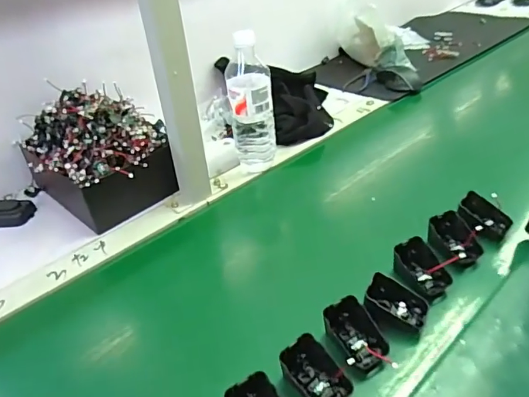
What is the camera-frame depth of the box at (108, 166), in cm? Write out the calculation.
Edges: (43, 108), (159, 202)
Actual size parallel to the image plane ≈ 24.1 cm
Size in the image = √((159 − 43)² + (202 − 108)²) = 149 px
Focal length ≈ 440 px
Depth = focal length × actual size ÷ size in the image = 440 × 24.1 ÷ 149 = 71.2 cm
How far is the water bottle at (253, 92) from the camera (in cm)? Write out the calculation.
Edges: (240, 30), (260, 171)
Actual size parallel to the image plane ≈ 23.0 cm
Size in the image = √((260 − 240)² + (171 − 30)²) = 142 px
Depth = focal length × actual size ÷ size in the image = 440 × 23.0 ÷ 142 = 71.3 cm
